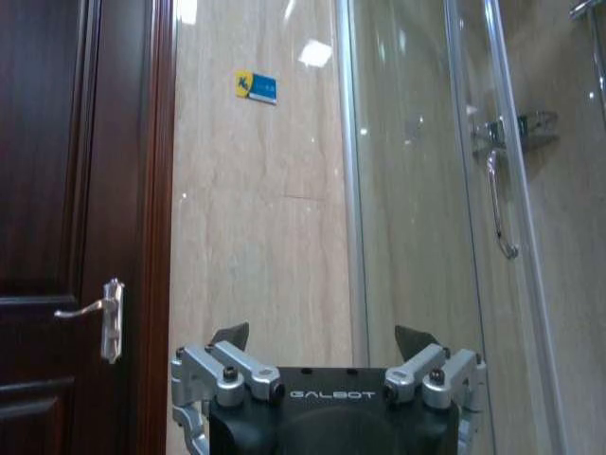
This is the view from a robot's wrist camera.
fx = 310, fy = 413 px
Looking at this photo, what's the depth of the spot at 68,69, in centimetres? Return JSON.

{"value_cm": 76.0}

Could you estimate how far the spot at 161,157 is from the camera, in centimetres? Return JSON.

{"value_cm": 71.9}

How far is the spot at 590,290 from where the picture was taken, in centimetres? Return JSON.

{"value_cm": 104.3}

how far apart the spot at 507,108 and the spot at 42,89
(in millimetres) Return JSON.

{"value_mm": 1024}

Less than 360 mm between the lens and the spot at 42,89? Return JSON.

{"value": false}

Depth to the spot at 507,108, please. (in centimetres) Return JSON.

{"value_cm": 57.9}

